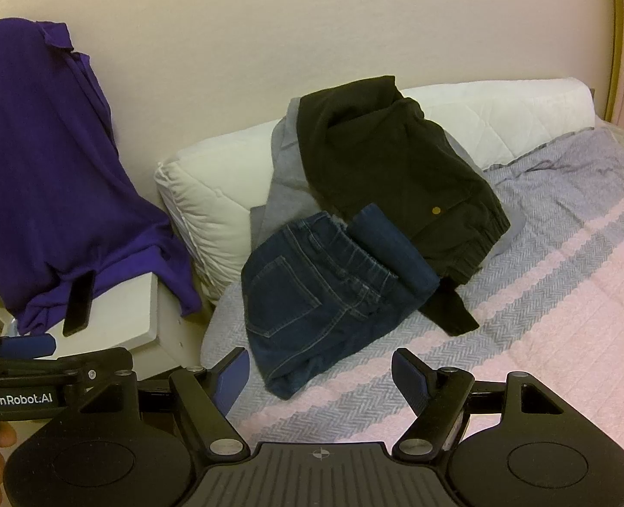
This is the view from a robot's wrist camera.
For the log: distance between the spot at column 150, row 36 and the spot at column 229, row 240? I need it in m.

Straight line: 0.499 meters.

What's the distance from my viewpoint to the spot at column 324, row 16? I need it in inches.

23.5 inches from the camera.

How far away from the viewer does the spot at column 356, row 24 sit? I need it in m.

Depth: 0.627 meters.

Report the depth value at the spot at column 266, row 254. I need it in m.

Looks like 0.617 meters.

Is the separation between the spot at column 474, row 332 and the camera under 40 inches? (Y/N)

Y

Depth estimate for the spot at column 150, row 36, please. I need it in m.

Estimated at 0.502 meters.

